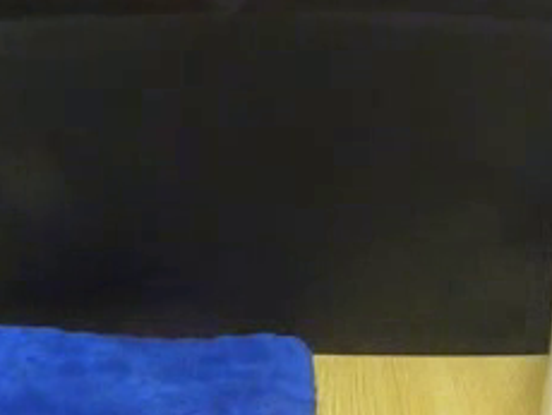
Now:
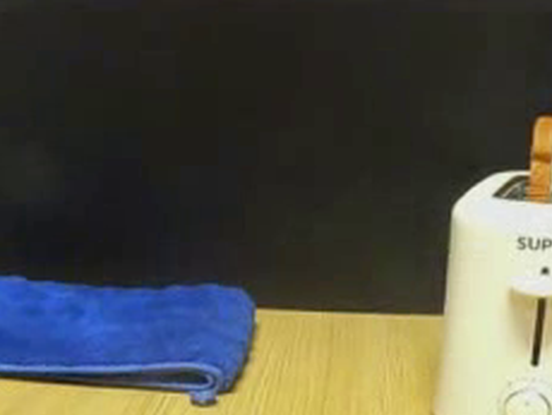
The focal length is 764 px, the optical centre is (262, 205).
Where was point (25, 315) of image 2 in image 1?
[65, 374]
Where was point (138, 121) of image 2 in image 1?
[184, 156]
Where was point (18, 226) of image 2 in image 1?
[49, 270]
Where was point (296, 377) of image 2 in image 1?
out of view
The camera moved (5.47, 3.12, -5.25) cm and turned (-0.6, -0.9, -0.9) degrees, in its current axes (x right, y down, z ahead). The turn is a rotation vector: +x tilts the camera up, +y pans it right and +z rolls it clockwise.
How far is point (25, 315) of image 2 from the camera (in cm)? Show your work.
Same point in image 1: (65, 374)
Lens distortion: too large to triangulate
Depth ≈ 61.1 cm
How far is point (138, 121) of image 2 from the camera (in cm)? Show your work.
Same point in image 1: (184, 156)
Lens distortion: too large to triangulate
Depth ≈ 63.2 cm
